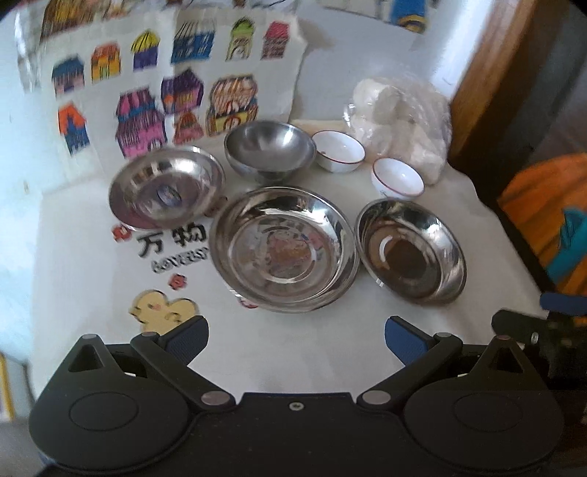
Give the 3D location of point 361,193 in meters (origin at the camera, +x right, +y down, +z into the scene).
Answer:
(0.099, -0.089, 0.397)

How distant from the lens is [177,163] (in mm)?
352

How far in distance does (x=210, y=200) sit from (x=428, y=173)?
1.149 feet

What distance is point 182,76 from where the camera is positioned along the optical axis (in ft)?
0.933

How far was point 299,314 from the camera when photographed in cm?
27.5

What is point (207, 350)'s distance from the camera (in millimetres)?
237

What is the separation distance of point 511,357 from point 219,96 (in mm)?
421

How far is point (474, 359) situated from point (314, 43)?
43.5 cm

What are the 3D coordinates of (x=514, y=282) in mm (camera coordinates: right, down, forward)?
(372, 51, 356)

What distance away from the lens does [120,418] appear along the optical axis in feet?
0.143

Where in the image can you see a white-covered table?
[294,327]

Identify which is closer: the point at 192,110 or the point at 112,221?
the point at 112,221

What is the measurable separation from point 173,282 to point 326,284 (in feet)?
0.532

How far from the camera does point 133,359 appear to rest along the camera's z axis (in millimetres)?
76

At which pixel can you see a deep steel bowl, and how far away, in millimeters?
[270, 147], 370 millimeters

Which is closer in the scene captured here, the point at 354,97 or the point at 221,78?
the point at 221,78

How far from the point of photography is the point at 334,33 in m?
0.319

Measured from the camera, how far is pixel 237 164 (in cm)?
31.8

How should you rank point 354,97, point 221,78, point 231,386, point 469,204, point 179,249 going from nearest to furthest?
1. point 231,386
2. point 179,249
3. point 221,78
4. point 354,97
5. point 469,204
